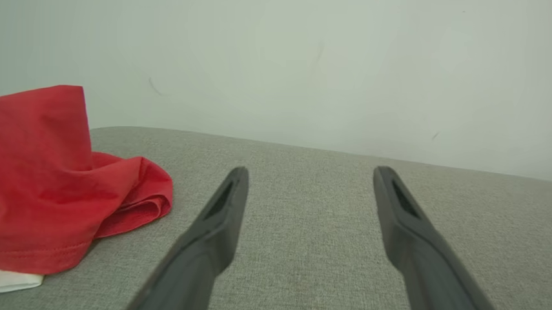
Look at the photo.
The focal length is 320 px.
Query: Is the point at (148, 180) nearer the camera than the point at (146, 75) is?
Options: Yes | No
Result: Yes
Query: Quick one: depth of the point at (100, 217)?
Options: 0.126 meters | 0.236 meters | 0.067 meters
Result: 0.236 meters
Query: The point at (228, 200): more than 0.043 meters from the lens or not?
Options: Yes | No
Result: Yes
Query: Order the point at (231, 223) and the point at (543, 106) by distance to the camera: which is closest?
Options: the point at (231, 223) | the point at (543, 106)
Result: the point at (231, 223)
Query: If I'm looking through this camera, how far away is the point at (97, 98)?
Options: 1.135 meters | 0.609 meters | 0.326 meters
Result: 0.609 meters
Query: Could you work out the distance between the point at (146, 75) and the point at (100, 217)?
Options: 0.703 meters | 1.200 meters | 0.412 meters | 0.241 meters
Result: 0.412 meters
